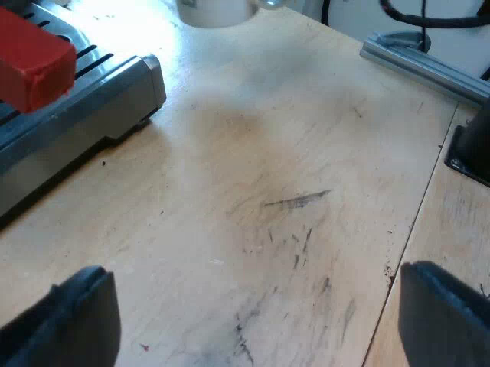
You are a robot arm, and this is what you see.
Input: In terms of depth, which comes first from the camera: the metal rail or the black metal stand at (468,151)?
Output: The black metal stand
